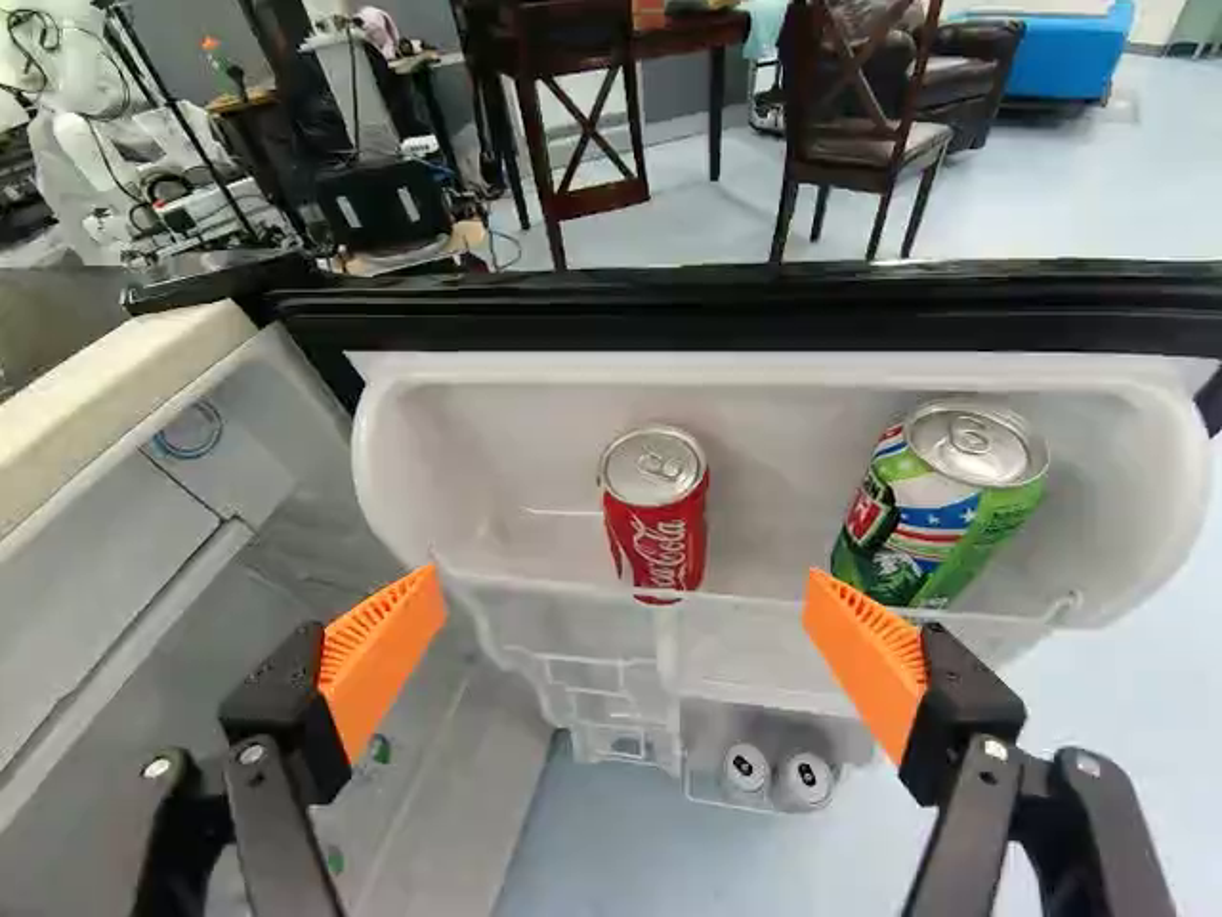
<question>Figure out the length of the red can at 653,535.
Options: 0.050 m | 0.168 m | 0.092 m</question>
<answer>0.092 m</answer>
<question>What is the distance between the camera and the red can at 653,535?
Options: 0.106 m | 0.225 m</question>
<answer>0.225 m</answer>
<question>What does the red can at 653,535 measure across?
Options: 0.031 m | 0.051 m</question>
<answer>0.051 m</answer>
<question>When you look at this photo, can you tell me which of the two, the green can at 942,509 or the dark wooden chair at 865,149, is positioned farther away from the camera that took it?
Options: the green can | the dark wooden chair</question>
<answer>the dark wooden chair</answer>
